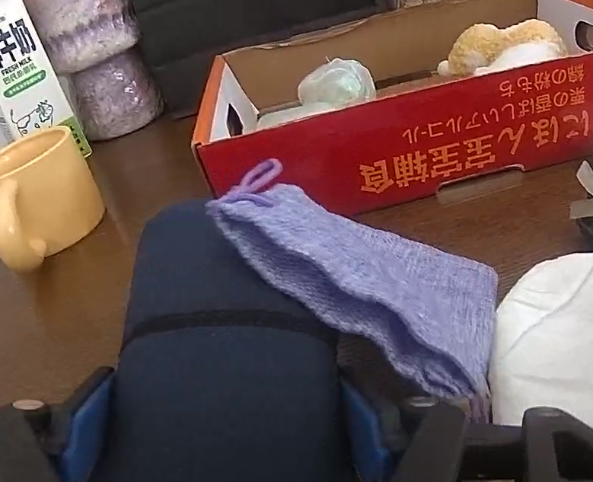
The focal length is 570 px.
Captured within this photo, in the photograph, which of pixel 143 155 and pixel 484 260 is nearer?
pixel 484 260

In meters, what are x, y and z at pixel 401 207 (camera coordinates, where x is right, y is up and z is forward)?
(0.065, 0.020, 0.345)

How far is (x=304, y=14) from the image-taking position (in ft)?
1.923

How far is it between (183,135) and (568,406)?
1.553 ft

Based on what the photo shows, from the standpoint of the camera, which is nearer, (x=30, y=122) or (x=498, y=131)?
(x=498, y=131)

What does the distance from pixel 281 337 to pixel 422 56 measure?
1.475 feet

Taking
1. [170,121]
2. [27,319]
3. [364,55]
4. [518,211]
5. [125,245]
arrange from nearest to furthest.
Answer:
[518,211], [27,319], [125,245], [364,55], [170,121]

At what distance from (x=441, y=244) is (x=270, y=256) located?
0.564 ft

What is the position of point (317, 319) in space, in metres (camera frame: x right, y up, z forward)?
(0.006, -0.020, 0.148)

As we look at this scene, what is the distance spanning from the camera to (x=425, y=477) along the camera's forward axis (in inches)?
3.03

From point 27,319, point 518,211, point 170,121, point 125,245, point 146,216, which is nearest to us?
point 518,211

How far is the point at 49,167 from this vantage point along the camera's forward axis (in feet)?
1.294

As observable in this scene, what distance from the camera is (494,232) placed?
30.1cm

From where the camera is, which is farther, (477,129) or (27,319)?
(27,319)

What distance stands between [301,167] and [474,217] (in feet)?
0.342

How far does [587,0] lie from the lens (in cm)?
40.4

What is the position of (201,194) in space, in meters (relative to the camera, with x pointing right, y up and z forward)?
(-0.074, 0.036, 0.438)

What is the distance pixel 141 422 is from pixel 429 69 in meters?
0.487

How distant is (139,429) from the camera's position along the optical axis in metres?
0.120

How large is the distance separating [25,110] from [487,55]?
0.456 metres

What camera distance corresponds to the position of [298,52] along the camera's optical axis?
512mm

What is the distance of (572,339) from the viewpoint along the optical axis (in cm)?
20.6

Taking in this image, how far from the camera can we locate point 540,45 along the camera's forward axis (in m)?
0.382
